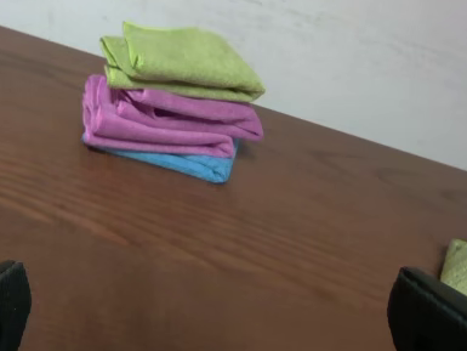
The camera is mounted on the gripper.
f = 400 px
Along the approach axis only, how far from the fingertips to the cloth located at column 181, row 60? 31.6 centimeters
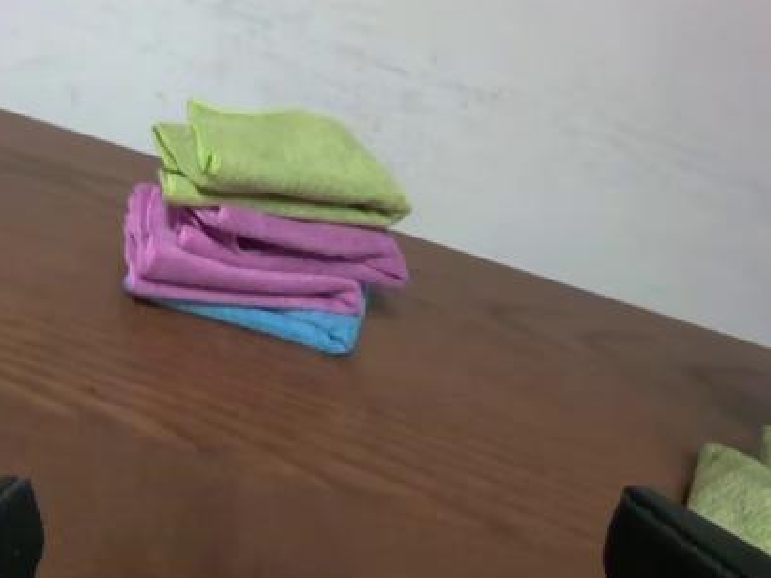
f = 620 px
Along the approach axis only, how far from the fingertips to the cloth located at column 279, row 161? 31.4 centimeters
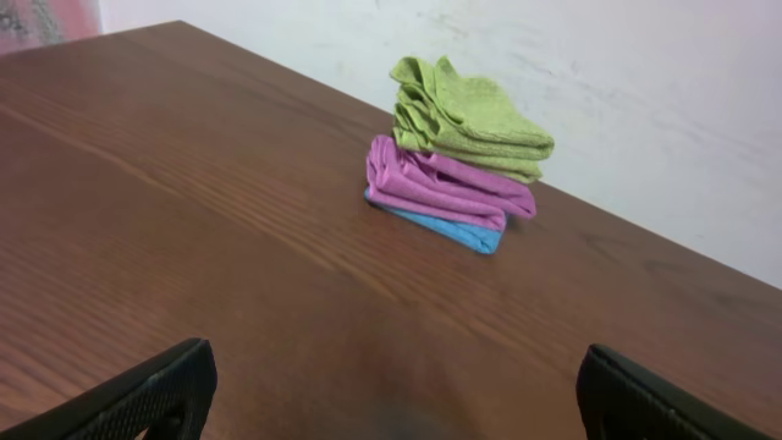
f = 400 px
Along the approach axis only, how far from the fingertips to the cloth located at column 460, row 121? 30.6 centimeters
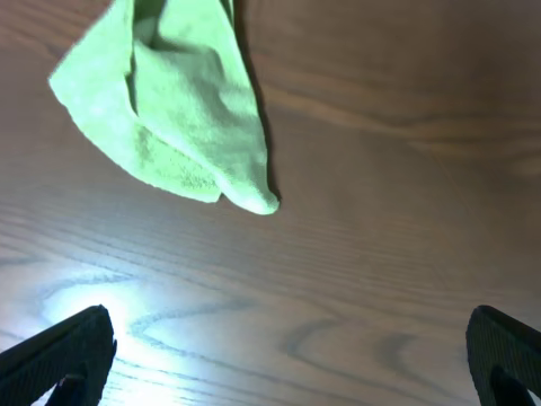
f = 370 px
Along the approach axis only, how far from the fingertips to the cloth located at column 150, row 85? 26.8 centimeters
